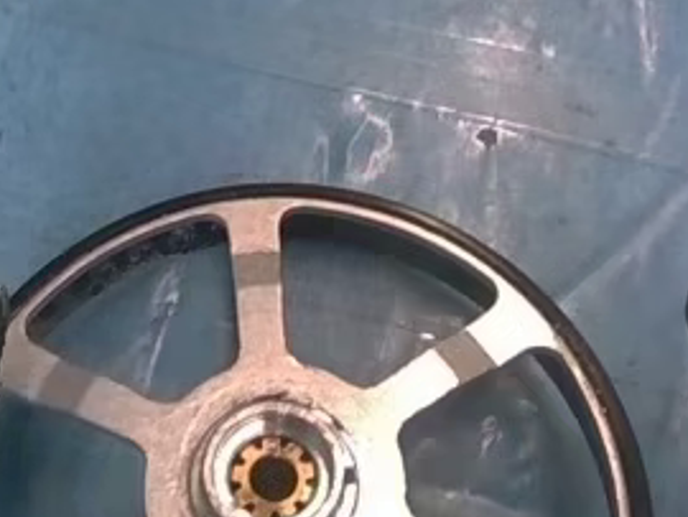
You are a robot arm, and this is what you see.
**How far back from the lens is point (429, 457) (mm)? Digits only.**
137

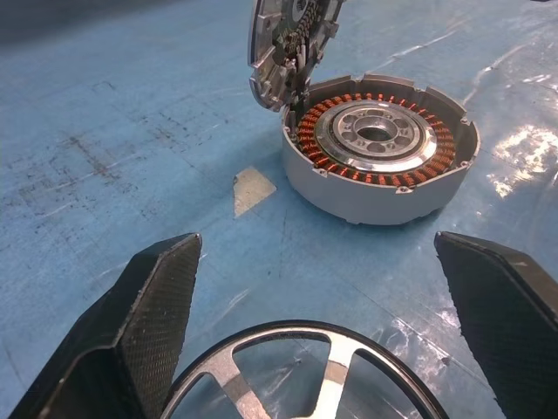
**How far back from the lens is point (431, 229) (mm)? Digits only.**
165

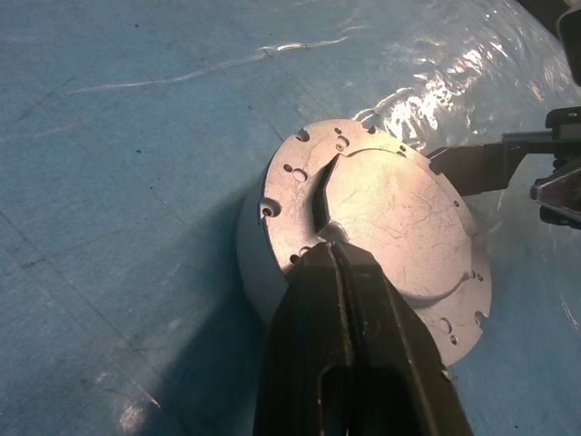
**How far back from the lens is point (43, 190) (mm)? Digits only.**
109

